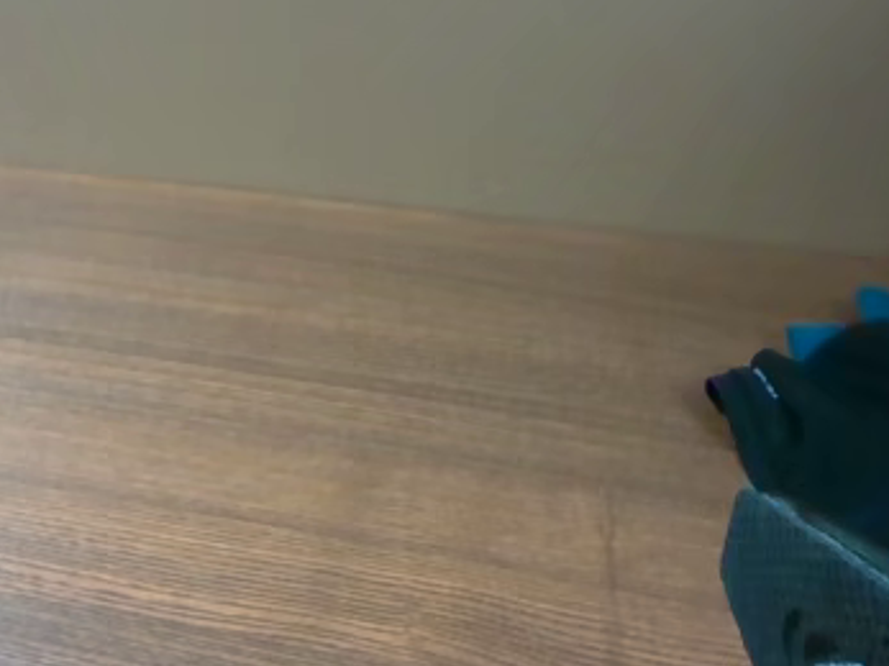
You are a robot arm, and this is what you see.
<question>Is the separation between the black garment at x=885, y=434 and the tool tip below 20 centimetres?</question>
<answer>Nope</answer>
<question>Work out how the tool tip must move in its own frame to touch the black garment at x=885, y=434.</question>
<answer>Right by 25.3 centimetres / down by 18.1 centimetres / forward by 24.3 centimetres</answer>
